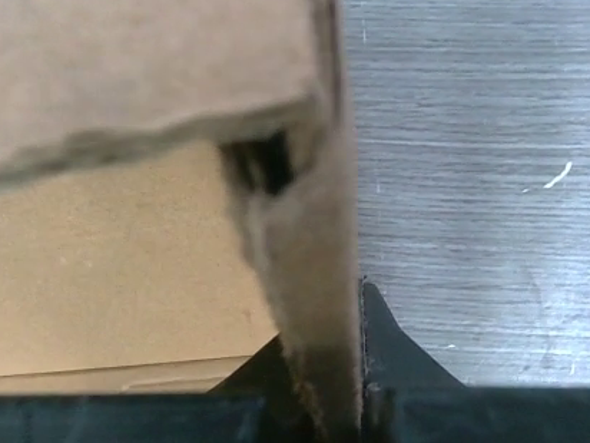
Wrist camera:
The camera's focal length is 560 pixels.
- Depth estimate for point (x=473, y=344), please. Tell me briefly.
- About 196 mm.
- From this vantage point, how far off is point (x=587, y=212)? Tell me briefly.
- About 189 mm.
- Would point (x=22, y=329) be farther from the viewpoint than point (x=391, y=215)?
- Yes.
- distance from camera to point (x=212, y=372)? Tell me briefly.
- Approximately 230 mm.
- distance from camera to point (x=560, y=138)? Tell me briefly.
- Estimated at 191 mm.
- How far off is point (x=215, y=218) from whoever took this picture? Answer in a sentence.
- I'd estimate 216 mm.
- What is the distance between point (x=22, y=329) and point (x=560, y=138), measured point to point? Tell me briefly.
- Around 222 mm, point to point.
